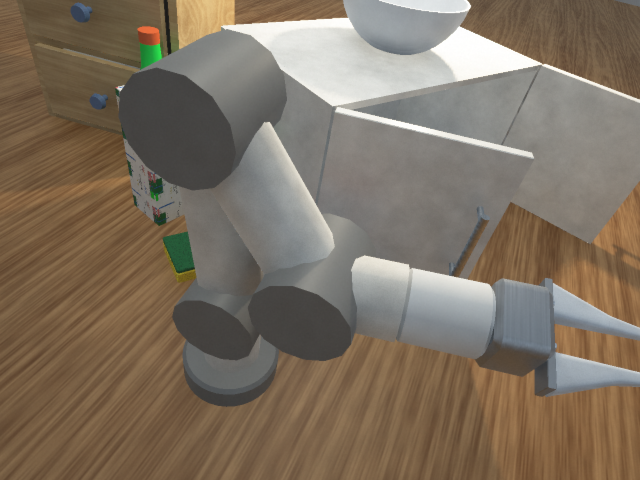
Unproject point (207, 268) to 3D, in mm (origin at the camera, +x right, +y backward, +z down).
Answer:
(-96, -372, 24)

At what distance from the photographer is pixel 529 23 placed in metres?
2.088

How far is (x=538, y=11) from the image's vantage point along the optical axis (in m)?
2.329

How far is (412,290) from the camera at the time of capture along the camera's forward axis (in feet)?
1.062

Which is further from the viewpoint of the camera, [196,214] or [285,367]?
[285,367]

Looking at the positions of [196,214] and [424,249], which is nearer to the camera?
[196,214]

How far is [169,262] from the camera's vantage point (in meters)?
0.621

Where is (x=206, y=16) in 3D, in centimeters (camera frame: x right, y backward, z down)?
(-19.9, -76.3, -39.2)

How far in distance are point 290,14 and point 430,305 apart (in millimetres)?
1569

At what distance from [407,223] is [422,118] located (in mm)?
486

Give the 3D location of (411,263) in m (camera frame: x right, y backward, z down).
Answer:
(0.128, -0.609, 0.033)

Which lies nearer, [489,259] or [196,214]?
[196,214]

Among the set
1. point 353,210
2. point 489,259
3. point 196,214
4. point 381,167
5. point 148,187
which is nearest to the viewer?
point 196,214

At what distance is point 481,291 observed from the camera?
12.80 inches

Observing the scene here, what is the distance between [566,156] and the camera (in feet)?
2.544

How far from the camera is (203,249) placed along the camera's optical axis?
0.358 m

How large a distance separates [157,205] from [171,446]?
1.136ft

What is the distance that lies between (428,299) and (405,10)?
1.418 ft

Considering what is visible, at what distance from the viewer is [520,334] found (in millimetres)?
306

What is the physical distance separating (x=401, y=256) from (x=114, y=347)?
0.382m

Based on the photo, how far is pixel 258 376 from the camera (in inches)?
18.80

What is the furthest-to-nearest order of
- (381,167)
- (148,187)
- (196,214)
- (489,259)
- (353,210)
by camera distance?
(489,259) → (148,187) → (353,210) → (381,167) → (196,214)

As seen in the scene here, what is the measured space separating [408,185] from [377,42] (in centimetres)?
25.0
